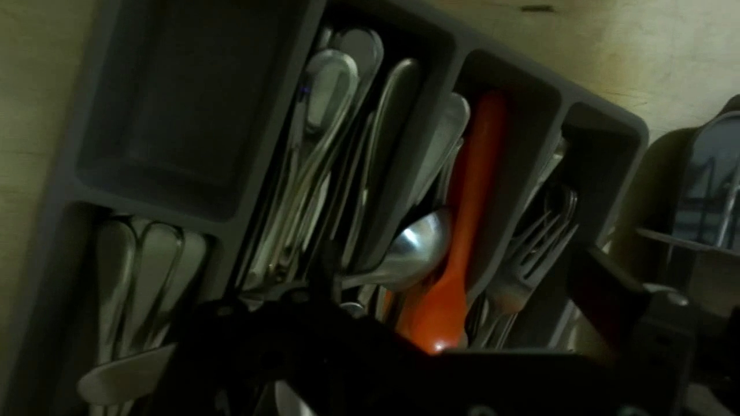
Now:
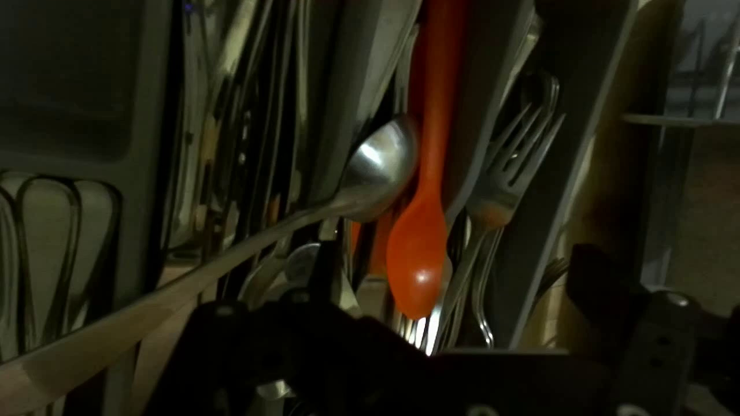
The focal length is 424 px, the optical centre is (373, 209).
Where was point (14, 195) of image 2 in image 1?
[139, 233]
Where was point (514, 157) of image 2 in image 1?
[533, 252]
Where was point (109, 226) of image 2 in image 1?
[200, 266]
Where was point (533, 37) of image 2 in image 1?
[558, 156]
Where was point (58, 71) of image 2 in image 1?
[188, 146]
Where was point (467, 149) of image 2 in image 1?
[492, 243]
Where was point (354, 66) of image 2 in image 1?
[408, 170]
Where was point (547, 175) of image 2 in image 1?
[560, 273]
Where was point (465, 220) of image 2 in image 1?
[483, 302]
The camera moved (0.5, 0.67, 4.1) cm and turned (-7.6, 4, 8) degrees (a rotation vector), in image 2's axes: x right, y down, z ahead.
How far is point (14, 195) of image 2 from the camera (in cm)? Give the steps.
In image 1: (139, 233)
Lens distortion: small
With the camera's turn undone = (139, 233) rotated by (7.6, -4, -8) degrees = (102, 212)
Parallax in x = 102 - 14 = 88 px
Pixels from centre = 102 - 373 = -271 px
Depth = (focal length * move right - pixels from centre * move ahead) / parallax = (424 * 0.5 - (-271) * 4.1) / 88 = (212 - (-1111.1)) / 88 = 1323.1 / 88 = 15.0 cm
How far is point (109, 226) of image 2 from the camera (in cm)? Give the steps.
In image 1: (200, 266)
Lens distortion: small
With the camera's turn undone = (200, 266) rotated by (7.6, -4, -8) degrees = (173, 236)
Parallax in x = 173 - 109 = 64 px
Pixels from centre = 173 - 373 = -200 px
Depth = (focal length * move right - pixels from centre * move ahead) / parallax = (424 * 0.5 - (-200) * 4.1) / 64 = (212 - (-820)) / 64 = 1032 / 64 = 16.1 cm
